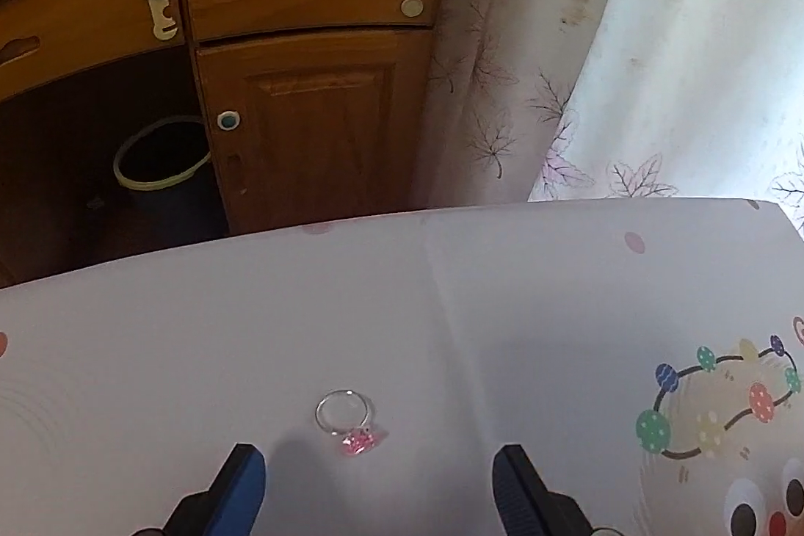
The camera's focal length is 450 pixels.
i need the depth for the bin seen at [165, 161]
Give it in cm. Around 84cm.
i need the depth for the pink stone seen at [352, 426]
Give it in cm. Around 14cm.
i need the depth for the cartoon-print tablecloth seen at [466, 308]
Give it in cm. Around 17cm.
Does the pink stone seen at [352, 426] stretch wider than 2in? No.
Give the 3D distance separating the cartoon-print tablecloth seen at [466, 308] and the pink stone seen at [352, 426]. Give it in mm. The distance is about 62mm.
